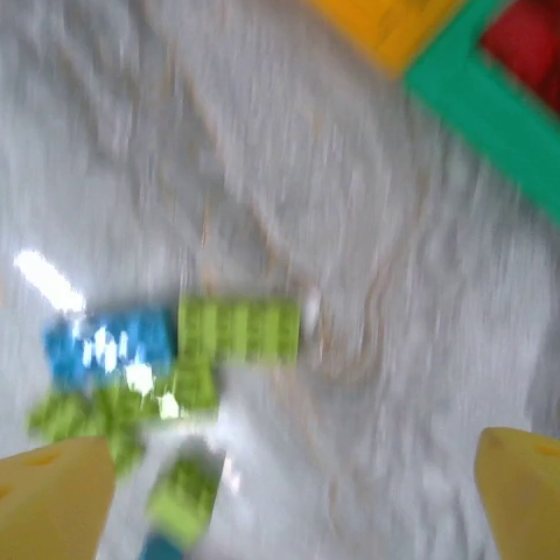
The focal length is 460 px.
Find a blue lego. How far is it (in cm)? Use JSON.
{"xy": [102, 349], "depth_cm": 23.3}
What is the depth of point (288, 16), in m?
0.219
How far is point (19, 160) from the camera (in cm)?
23.3
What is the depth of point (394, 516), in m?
0.274
